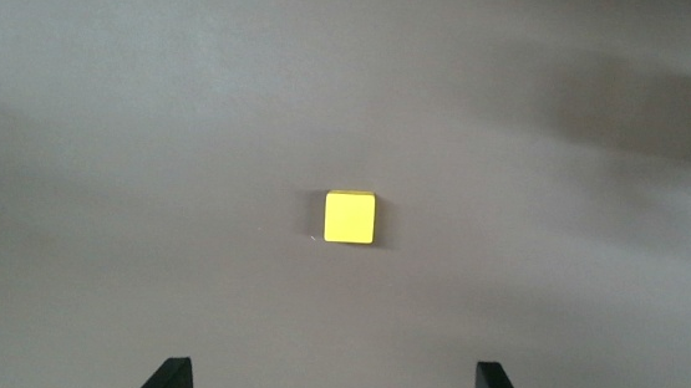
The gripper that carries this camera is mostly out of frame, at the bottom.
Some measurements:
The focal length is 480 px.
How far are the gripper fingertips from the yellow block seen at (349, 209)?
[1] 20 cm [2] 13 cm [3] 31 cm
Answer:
[3] 31 cm
